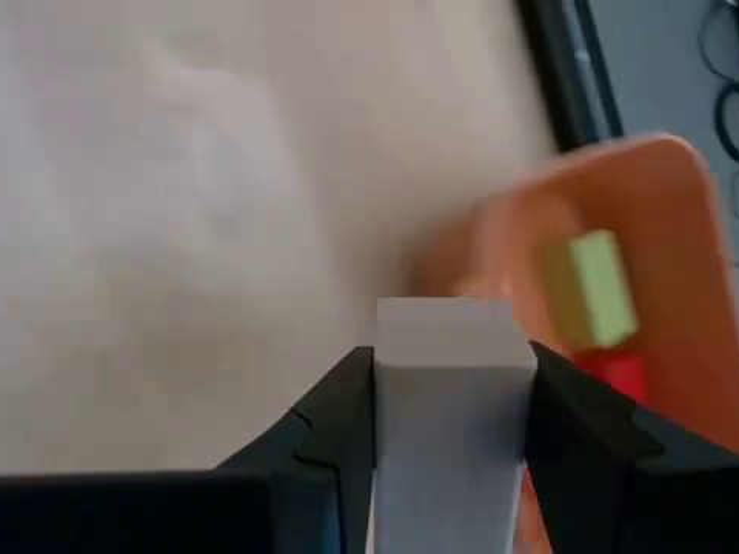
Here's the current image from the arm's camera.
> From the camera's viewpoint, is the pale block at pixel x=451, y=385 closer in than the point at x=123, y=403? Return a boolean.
true
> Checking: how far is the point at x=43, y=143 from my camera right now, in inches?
approximately 7.6 in
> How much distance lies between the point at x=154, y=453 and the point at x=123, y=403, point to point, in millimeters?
approximately 24 mm
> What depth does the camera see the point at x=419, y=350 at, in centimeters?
approximately 9.2 cm
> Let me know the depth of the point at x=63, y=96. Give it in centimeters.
approximately 19.5 cm
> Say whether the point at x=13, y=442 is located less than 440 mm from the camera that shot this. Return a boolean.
true
